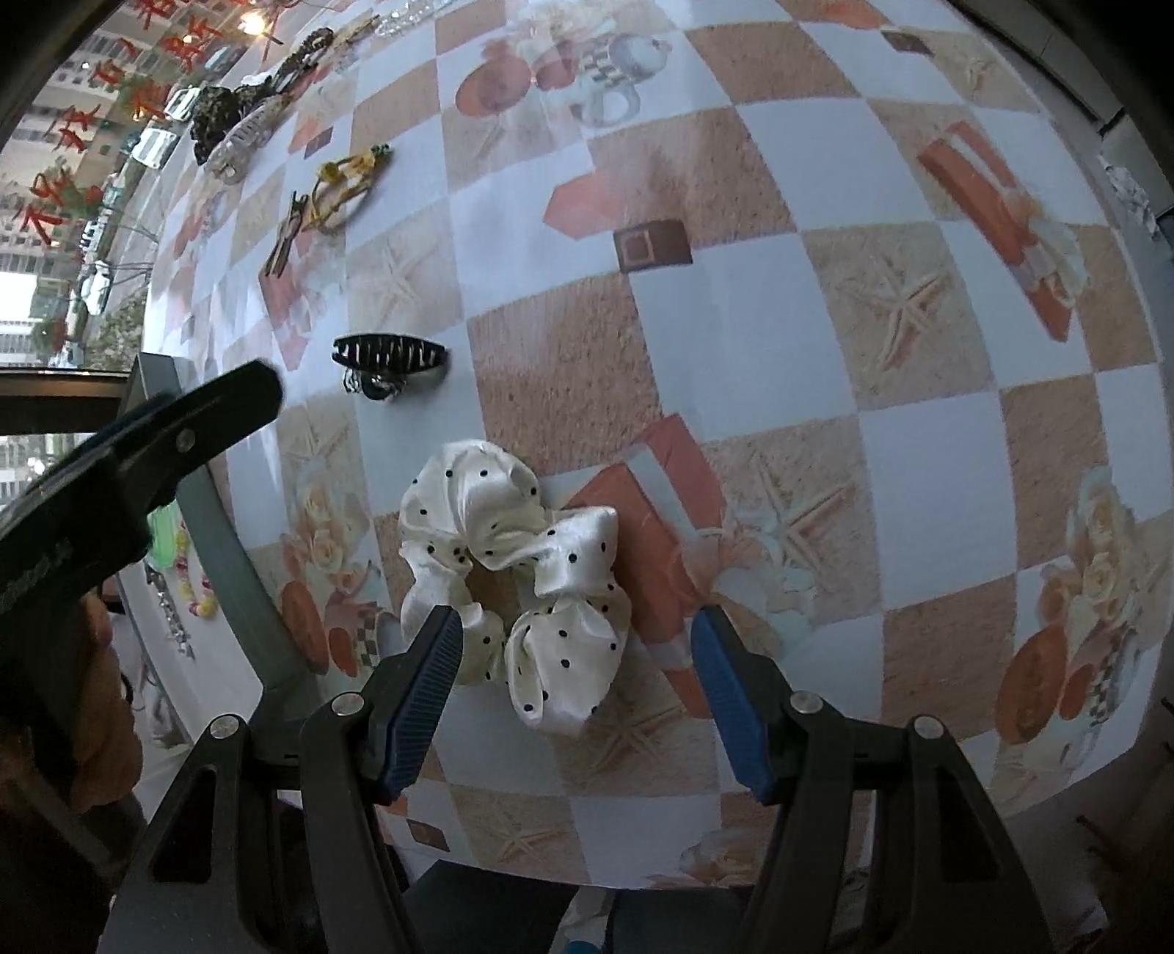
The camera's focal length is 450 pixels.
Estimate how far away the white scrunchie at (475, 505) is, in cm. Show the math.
Actual size ≈ 6.4 cm
Opposite edges: (458, 681), (550, 510)
Apparent size = √((550 - 458)² + (681 - 510)²) = 194 px
Depth = focal length · actual size / apparent size = 450 · 6.4 / 194 = 14.8 cm
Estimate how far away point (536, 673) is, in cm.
11.7
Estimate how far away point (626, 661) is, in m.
0.153
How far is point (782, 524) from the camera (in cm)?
13.4
